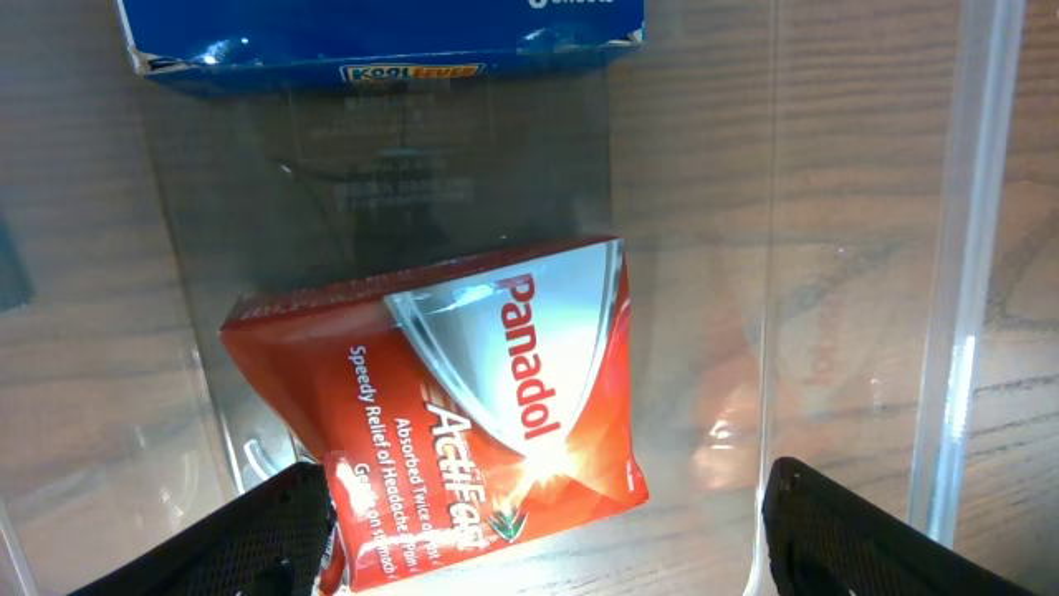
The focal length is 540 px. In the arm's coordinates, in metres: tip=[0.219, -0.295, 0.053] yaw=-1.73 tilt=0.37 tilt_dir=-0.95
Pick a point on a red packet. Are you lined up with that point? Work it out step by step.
Red packet: pixel (439, 371)
Where the gripper would land: (499, 432)
Gap right in the image ≈ -0.012 m
Gap up in the image ≈ 0.014 m
Image right, in the arm's axes = (cos(yaw), sin(yaw)) = (cos(-1.73), sin(-1.73)) = (-0.159, -0.987)
Image up, in the arm's axes = (-sin(yaw), cos(yaw)) = (0.987, -0.159)
Move = gap right · image right + gap up · image up = -0.012 · (-0.159, -0.987) + 0.014 · (0.987, -0.159) = (0.016, 0.010) m
Target = tip + move = (0.219, -0.295) + (0.016, 0.010) = (0.235, -0.285) m
Distance to move = √(0.016² + 0.010²) = 0.019 m
Lined up (within 0.02 m)? 0.019 < 0.02, so yes
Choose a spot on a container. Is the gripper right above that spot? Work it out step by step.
Container: pixel (781, 148)
Where the gripper would land: (499, 432)
Gap right in the image ≈ 0.097 m
Gap up in the image ≈ 0.065 m
Image right, in the arm's axes = (cos(yaw), sin(yaw)) = (cos(-1.73), sin(-1.73)) = (-0.159, -0.987)
Image up, in the arm's axes = (-sin(yaw), cos(yaw)) = (0.987, -0.159)
Move = gap right · image right + gap up · image up = 0.097 · (-0.159, -0.987) + 0.065 · (0.987, -0.159) = (0.049, -0.106) m
Target = tip + move = (0.219, -0.295) + (0.049, -0.106) = (0.268, -0.401) m
Distance to move = √(0.049² + (-0.106)²) = 0.117 m
Lined up (within 0.02 m)? 0.117 ≥ 0.02, so no
